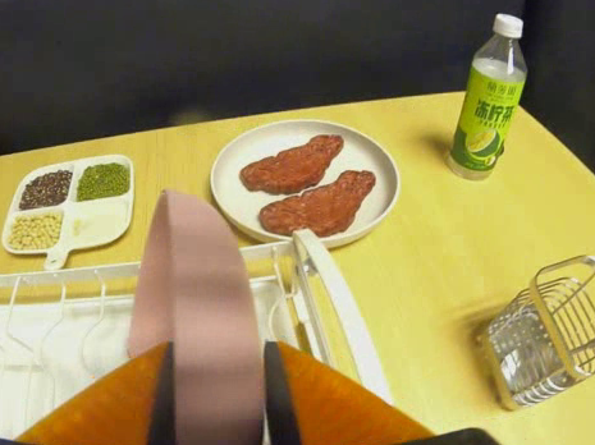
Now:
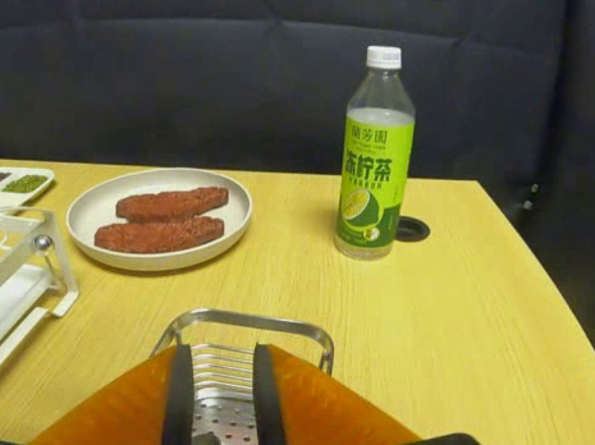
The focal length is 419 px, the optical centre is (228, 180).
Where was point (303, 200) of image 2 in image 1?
[396, 129]
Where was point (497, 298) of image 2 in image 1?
[574, 197]
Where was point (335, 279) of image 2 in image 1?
[479, 204]
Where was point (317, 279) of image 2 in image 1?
[469, 207]
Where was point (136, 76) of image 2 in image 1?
[173, 27]
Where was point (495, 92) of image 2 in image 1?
[488, 11]
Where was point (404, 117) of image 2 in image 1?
[521, 74]
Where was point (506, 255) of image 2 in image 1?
[559, 161]
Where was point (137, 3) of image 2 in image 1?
out of view
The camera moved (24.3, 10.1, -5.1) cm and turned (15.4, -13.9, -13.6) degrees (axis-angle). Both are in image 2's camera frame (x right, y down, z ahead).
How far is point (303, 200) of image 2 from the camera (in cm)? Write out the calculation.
In image 1: (396, 129)
Lens distortion: too large to triangulate
Estimated depth ≈ 49.5 cm
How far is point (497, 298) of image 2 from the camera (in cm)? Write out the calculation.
In image 1: (574, 197)
Lens distortion: too large to triangulate
Estimated depth ≈ 29.2 cm
